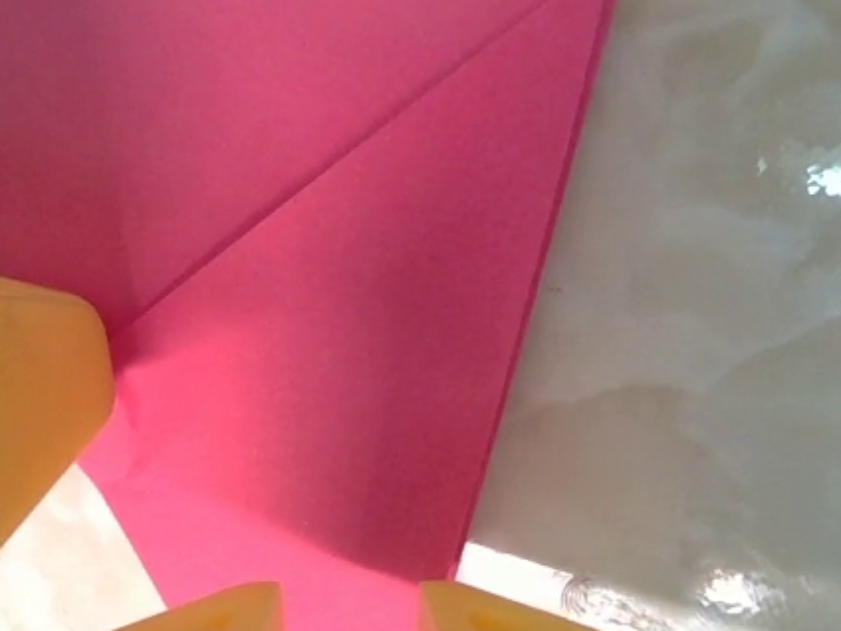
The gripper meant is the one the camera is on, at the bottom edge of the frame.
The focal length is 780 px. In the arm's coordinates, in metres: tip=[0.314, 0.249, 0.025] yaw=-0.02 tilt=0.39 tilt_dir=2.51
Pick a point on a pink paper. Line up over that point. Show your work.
Pink paper: at (248, 96)
Spot straight below the gripper: (388, 554)
Offset right in the picture ≈ -0.019 m
Offset up in the picture ≈ 0.062 m
Picture right, in the arm's axes = (cos(yaw), sin(yaw)) = (cos(-0.02), sin(-0.02)) = (1.000, -0.020)
Picture up, in the arm's axes = (-sin(yaw), cos(yaw)) = (0.020, 1.000)
Move = offset right × picture right + offset up × picture up = -0.019 × (1.000, -0.020) + 0.062 × (0.020, 1.000) = (-0.018, 0.062) m
Target = tip + move = (0.314, 0.249) + (-0.018, 0.062) = (0.296, 0.311) m
Length of the move = √((-0.018)² + 0.062²) = 0.065 m
Already lined up (within 0.02 m)? 0.065 ≥ 0.02, so no
